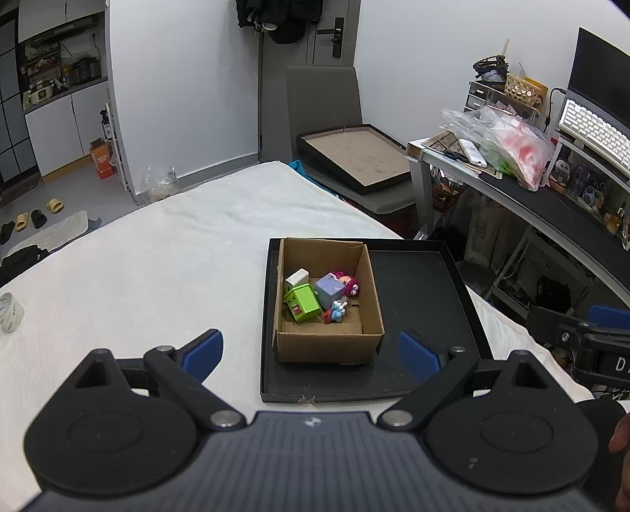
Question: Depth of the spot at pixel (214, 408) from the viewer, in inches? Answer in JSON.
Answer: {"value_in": 2.5}

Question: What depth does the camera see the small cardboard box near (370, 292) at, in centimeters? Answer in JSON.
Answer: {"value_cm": 44.4}

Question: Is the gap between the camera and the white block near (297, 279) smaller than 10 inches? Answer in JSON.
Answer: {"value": false}

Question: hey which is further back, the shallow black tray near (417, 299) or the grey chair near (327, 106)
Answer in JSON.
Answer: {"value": "grey chair"}

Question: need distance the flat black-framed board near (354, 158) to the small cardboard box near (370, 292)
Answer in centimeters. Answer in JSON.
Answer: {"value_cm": 65.1}

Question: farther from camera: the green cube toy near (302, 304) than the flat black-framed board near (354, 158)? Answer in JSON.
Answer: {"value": false}

